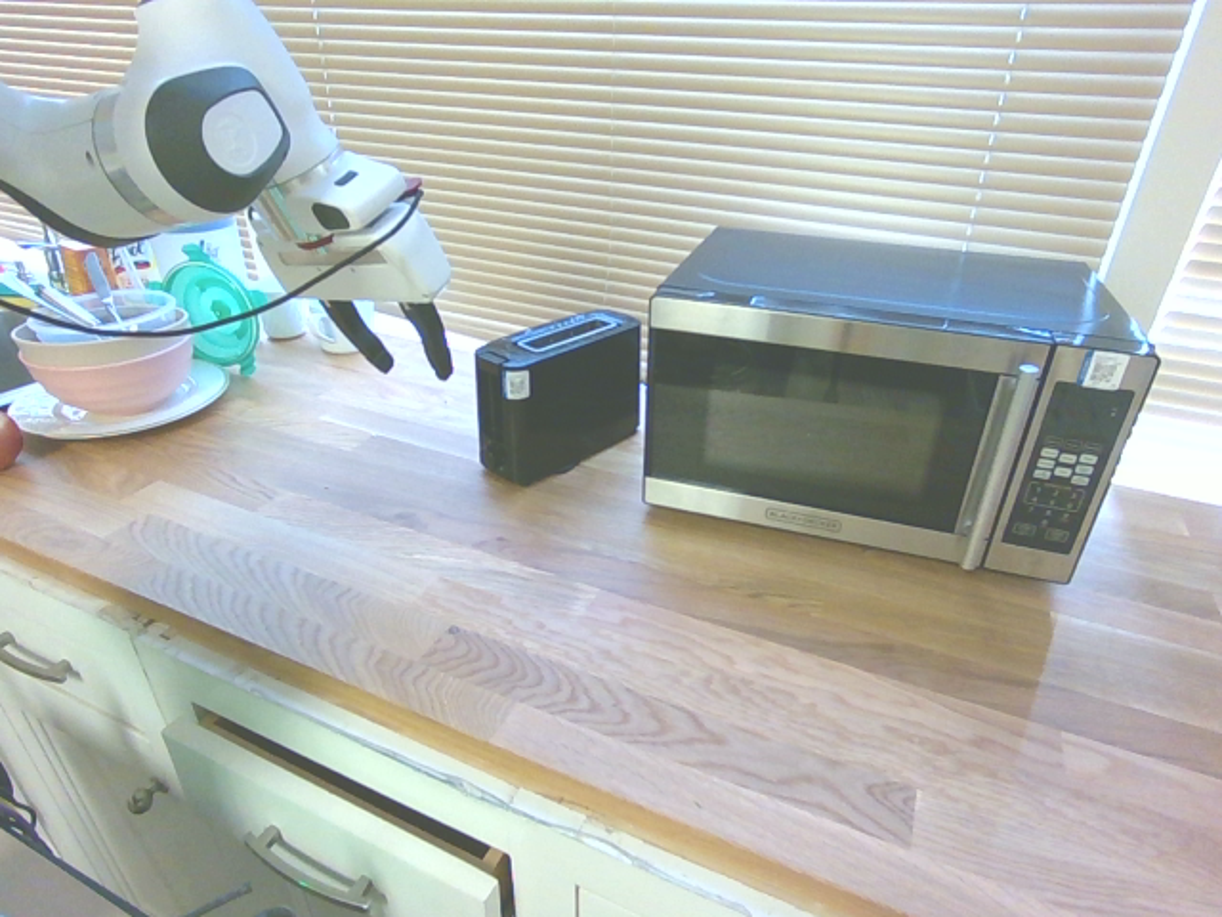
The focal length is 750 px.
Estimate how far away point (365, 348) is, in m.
0.750
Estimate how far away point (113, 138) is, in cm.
47.8
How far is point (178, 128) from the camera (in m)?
0.470
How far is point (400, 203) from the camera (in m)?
0.607
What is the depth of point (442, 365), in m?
0.715
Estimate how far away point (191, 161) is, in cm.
47.9
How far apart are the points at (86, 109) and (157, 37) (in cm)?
6.6
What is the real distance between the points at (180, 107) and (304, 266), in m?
0.216
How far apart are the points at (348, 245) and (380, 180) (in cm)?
7.1
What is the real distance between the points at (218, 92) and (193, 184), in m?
0.060
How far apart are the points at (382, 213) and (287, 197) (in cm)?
7.2
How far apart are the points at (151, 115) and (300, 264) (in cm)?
21.9
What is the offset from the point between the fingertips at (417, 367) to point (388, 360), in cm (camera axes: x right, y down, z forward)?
-3.4, -1.0, 1.9
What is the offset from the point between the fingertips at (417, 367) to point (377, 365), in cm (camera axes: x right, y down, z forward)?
-4.3, -0.3, 1.0
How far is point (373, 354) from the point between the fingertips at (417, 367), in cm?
4.7
